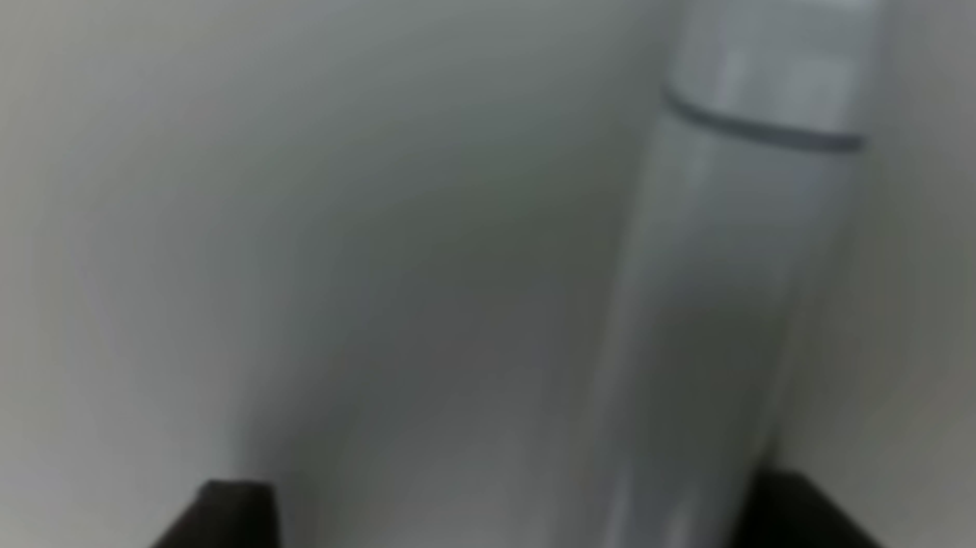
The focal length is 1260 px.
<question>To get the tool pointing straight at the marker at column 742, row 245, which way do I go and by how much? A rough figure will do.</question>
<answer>19 mm right, 32 mm up</answer>
